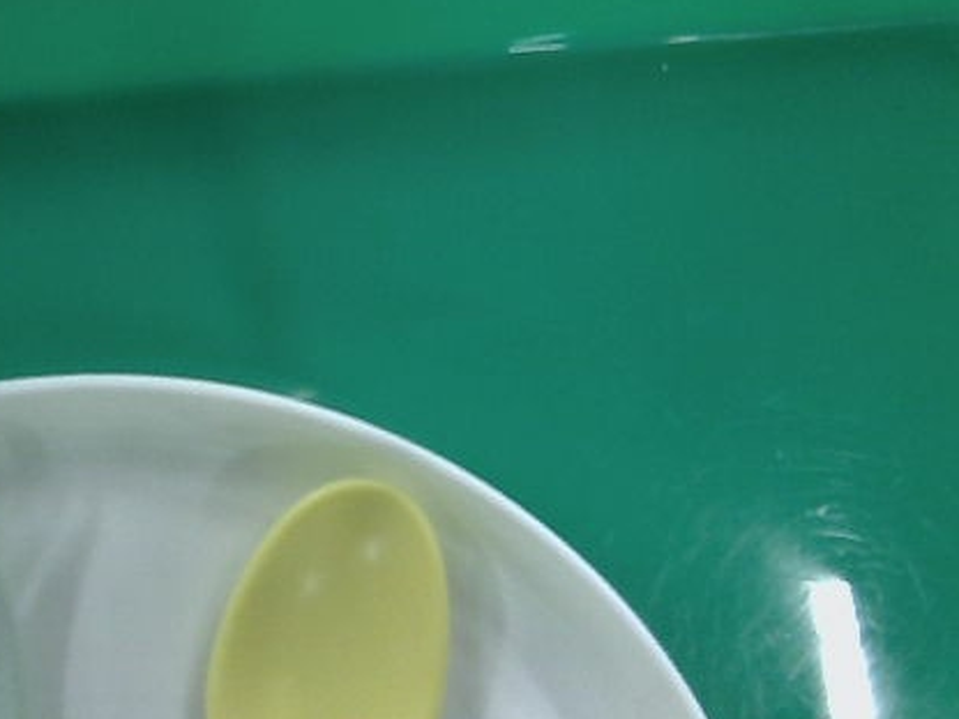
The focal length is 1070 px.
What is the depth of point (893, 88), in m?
0.168
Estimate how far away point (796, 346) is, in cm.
16.8
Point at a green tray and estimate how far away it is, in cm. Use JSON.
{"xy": [616, 148], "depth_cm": 16.5}
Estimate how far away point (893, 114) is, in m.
0.169
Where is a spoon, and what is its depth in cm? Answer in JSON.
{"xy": [328, 662], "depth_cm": 15.0}
